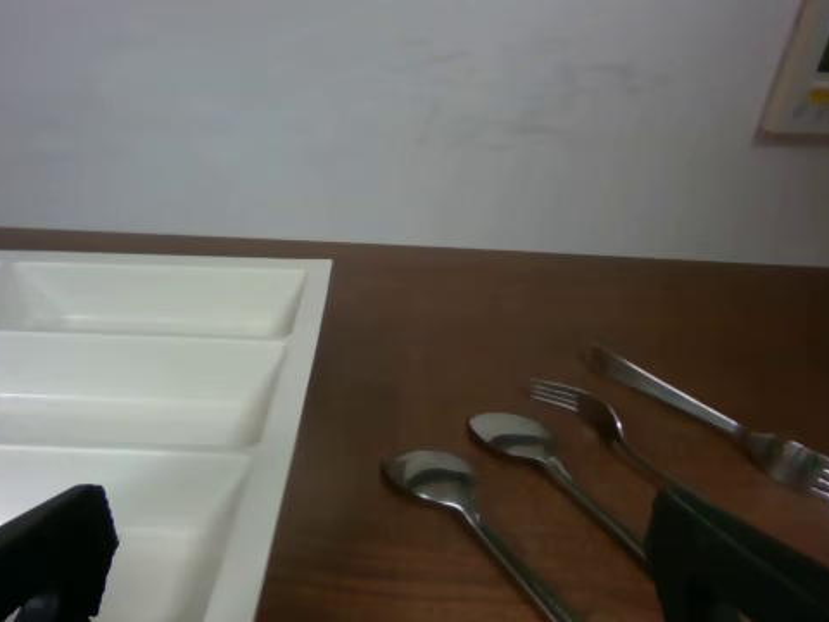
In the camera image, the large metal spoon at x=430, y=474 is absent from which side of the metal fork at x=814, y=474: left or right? right
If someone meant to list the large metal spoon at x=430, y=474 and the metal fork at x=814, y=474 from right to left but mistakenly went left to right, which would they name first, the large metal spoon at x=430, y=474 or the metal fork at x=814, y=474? the large metal spoon
